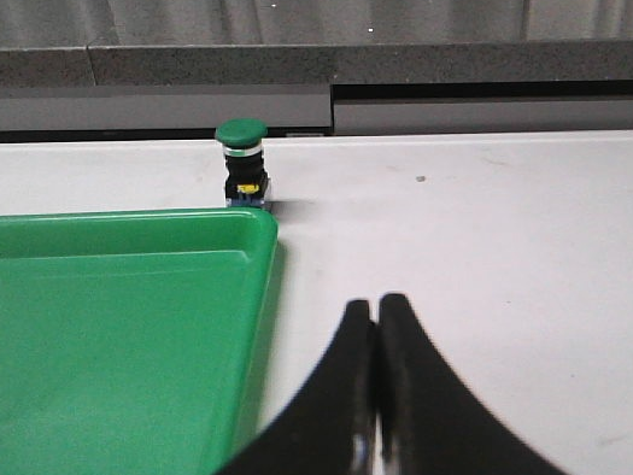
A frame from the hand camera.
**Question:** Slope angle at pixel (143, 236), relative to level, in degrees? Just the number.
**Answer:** 73

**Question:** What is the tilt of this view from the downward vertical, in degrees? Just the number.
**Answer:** 55

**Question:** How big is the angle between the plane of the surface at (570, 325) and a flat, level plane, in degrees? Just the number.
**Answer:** 0

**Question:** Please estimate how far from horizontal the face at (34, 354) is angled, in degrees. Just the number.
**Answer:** 0

